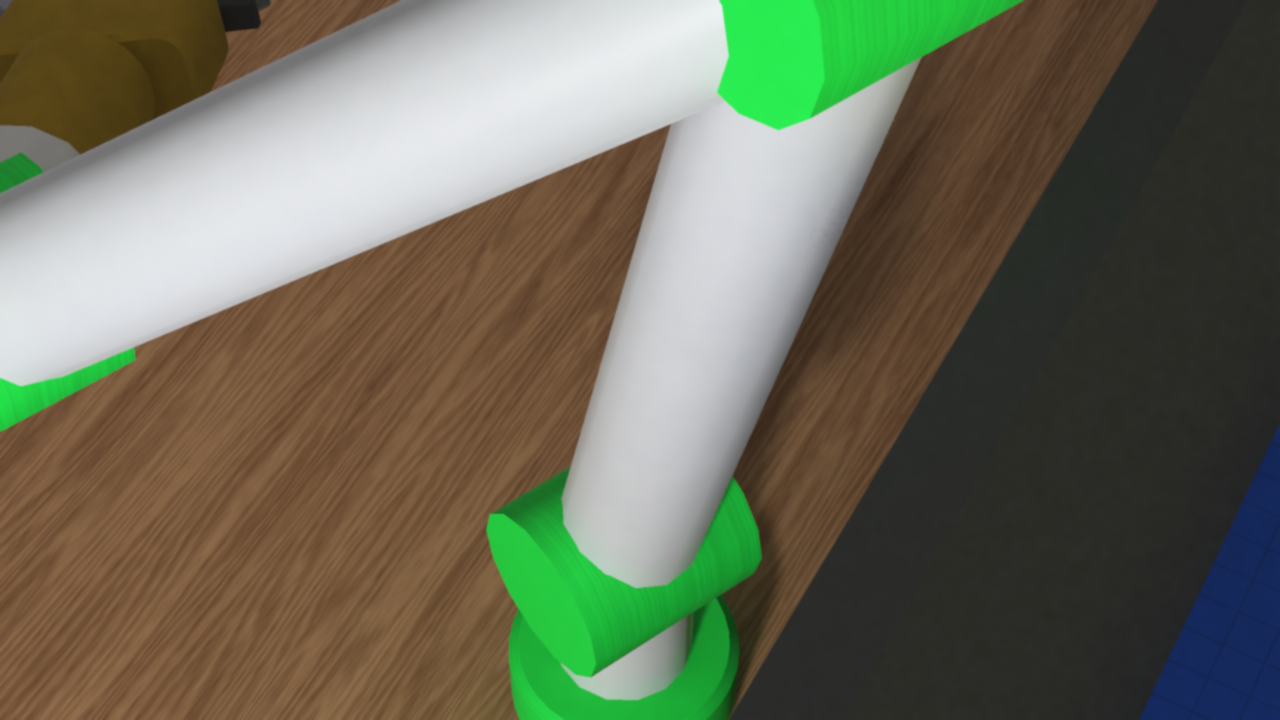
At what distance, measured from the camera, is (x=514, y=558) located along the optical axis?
2.807 ft

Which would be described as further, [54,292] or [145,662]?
[145,662]

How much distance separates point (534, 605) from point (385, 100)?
0.343 meters

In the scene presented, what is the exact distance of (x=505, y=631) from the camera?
964 mm

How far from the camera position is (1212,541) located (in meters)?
1.624

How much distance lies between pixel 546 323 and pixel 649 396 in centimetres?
36.7

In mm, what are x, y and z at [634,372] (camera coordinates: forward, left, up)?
(697, 2, -4)

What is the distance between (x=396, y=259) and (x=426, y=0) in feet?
1.742

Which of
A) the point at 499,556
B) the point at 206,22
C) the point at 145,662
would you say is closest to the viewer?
the point at 206,22

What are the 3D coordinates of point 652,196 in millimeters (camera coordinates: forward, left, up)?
(640, -3, 45)

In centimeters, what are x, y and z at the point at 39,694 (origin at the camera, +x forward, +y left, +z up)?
(94.5, 24.6, -13.7)

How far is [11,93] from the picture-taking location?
741 mm

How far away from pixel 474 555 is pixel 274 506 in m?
0.091

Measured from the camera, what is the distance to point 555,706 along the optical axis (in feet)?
2.964

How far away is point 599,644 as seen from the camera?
0.830 m

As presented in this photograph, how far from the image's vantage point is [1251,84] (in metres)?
0.676

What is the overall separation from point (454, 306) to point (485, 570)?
145 millimetres

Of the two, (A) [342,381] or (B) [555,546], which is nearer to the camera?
(B) [555,546]

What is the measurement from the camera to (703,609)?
3.053 ft

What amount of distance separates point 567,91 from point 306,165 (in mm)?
76

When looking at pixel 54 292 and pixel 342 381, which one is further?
pixel 342 381

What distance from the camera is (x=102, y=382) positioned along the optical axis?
1.042m

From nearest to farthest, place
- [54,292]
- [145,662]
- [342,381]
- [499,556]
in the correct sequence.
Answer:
[54,292]
[499,556]
[145,662]
[342,381]
